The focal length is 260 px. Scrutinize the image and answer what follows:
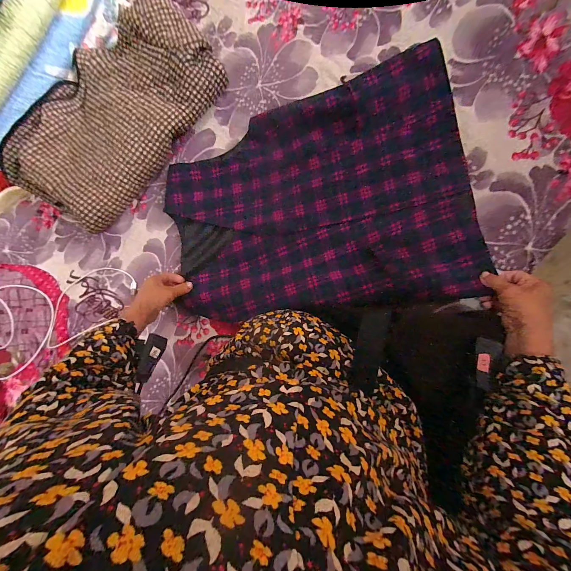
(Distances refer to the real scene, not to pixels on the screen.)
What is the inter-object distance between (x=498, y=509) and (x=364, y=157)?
1.690ft

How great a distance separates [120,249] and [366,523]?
67.3cm

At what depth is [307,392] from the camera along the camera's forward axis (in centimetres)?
21.4

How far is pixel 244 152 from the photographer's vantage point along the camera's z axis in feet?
1.79

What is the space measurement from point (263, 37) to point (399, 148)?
1.253 feet

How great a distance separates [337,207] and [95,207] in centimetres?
49.9

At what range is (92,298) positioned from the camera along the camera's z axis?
0.61m

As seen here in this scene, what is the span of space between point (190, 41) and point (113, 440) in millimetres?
656

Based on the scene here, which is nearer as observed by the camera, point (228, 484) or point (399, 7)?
point (228, 484)

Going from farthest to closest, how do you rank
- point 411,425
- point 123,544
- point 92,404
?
point 411,425, point 92,404, point 123,544

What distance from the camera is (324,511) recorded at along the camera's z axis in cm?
13.7

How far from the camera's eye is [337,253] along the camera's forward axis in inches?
19.06

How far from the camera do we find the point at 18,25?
49.2 cm

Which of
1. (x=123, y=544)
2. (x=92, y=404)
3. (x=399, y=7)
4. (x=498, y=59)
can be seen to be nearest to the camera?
(x=123, y=544)

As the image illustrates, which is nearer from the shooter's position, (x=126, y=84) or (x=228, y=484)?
(x=228, y=484)

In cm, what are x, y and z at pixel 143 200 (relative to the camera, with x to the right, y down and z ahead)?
(-32.9, -19.7, 60.2)

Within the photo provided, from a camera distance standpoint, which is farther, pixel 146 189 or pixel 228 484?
pixel 146 189

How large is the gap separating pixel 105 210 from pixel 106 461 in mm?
568

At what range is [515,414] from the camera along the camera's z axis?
0.960 feet

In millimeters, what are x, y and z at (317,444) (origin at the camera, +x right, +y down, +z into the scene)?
(22, 110, 180)

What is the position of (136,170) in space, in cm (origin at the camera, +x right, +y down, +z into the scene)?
(-30.9, -24.0, 54.1)

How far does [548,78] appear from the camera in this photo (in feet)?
1.39

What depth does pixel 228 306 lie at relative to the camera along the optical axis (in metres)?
0.52
